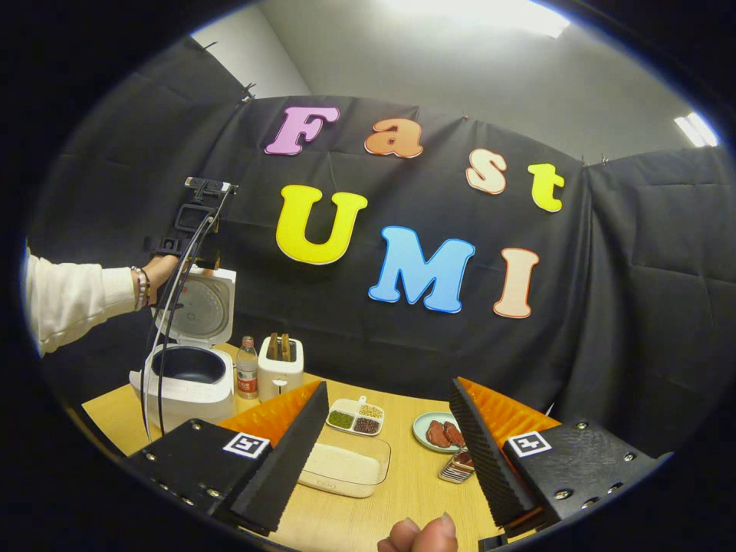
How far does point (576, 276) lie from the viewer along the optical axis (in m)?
0.786

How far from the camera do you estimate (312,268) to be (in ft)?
2.817

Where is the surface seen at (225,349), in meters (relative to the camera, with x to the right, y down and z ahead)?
(-0.572, 0.322, 0.819)

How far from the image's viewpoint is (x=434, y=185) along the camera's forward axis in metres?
0.851

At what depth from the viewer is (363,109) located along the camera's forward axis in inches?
32.74

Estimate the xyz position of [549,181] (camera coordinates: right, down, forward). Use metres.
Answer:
(0.826, -0.511, 0.829)

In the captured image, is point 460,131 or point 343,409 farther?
point 460,131

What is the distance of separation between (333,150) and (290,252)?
0.474m

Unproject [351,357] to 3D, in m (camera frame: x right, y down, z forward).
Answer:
(-0.065, 0.341, 0.864)

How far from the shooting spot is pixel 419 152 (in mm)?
851

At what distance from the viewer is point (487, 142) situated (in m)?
0.855

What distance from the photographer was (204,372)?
506 mm

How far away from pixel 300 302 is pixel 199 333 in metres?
0.397

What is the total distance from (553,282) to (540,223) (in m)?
0.291

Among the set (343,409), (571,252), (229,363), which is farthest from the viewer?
(571,252)

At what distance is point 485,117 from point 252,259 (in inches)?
51.13

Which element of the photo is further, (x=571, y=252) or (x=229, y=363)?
(x=571, y=252)

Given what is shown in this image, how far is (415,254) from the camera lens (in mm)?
851

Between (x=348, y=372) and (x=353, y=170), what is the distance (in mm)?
857

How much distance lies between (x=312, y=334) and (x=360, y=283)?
0.280 m

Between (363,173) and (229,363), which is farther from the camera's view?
(363,173)

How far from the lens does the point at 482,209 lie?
2.774 ft

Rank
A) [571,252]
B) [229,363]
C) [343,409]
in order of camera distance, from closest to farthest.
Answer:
1. [229,363]
2. [343,409]
3. [571,252]
